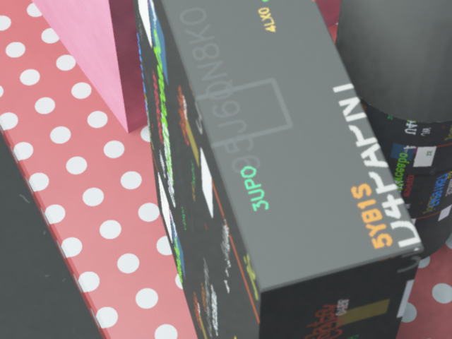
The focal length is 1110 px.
[request] Between the surface at (145, 335) and the surface at (185, 296), what's the distance? In centimeters, please. Answer in JSON.
[reply] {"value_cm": 3.3}
[request] Measure how far the surface at (447, 34) and the surface at (315, 109) are from each other. In centimeters, please. Answer in JSON.
[reply] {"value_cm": 11.6}
[request] Find which of the surface at (447, 34) and the surface at (174, 251) lies farther from the camera. Answer in JSON.
[reply] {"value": "surface at (174, 251)"}
